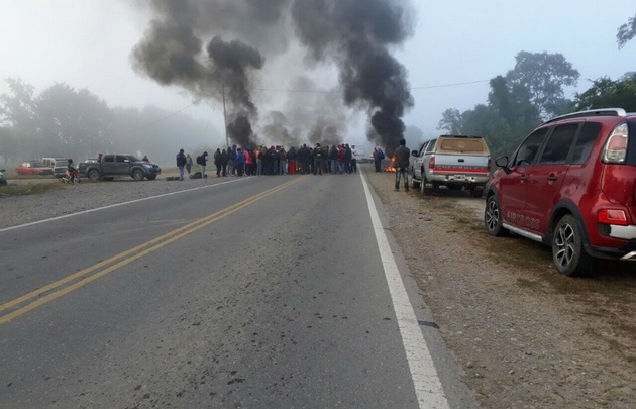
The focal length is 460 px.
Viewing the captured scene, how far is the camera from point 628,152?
445cm

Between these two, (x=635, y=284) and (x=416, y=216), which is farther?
(x=416, y=216)

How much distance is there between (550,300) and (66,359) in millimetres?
4184

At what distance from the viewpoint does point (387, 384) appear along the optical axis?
2908 mm

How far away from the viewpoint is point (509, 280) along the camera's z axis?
509cm

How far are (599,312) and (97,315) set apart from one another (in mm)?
4462

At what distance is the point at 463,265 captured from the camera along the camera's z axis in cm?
579

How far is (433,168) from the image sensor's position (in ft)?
42.9

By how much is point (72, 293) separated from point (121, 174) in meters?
23.1

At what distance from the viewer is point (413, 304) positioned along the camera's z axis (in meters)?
4.32

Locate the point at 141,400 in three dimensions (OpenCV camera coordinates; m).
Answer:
(-1.05, 1.17, 2.74)

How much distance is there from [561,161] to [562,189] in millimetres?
438

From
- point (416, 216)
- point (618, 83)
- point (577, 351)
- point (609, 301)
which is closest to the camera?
point (577, 351)

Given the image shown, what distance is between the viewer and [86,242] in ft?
24.0

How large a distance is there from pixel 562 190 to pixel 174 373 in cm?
446

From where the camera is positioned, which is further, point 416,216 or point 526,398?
point 416,216

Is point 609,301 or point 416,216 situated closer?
point 609,301

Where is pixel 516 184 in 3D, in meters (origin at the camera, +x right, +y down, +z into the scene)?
(2.79, -0.28, 6.45)

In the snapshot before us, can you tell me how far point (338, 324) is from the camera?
386 cm

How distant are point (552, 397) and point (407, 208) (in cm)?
867

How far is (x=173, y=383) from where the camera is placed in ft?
9.62

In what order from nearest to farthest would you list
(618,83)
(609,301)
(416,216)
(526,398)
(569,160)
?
(526,398) → (609,301) → (569,160) → (416,216) → (618,83)

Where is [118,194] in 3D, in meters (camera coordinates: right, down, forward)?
(-6.92, -0.35, 15.91)
